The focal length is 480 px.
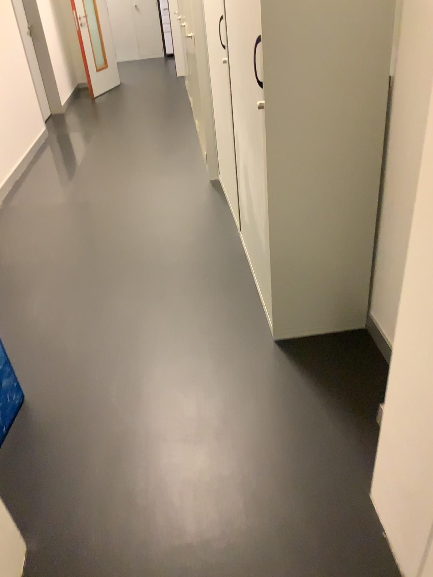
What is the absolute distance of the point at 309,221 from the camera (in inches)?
70.0

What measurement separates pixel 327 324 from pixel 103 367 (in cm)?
96

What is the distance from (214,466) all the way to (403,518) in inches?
24.0

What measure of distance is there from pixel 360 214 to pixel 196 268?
1.04 metres

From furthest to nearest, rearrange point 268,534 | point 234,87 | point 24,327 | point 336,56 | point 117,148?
point 117,148 → point 24,327 → point 234,87 → point 336,56 → point 268,534

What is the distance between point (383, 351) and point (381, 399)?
21cm

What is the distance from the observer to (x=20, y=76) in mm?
4355

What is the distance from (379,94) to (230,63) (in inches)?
33.5

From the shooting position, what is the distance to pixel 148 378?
1.91 m

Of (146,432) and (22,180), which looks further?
(22,180)

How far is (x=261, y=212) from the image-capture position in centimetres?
198

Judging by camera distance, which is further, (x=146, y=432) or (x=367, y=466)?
(x=146, y=432)

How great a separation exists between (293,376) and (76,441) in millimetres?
826

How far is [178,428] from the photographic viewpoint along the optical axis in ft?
5.52

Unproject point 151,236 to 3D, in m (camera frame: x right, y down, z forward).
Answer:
(-0.40, -0.28, 2.95)

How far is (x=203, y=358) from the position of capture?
199 cm

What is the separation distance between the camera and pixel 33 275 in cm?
269

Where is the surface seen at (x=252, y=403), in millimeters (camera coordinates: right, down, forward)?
(135, 442, 1751)

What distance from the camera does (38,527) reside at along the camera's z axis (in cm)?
141

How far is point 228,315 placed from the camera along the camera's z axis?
2.21 meters

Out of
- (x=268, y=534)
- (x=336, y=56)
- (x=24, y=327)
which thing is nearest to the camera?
(x=268, y=534)

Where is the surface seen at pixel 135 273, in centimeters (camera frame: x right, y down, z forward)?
(-43, -5, 260)

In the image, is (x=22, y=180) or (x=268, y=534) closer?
(x=268, y=534)
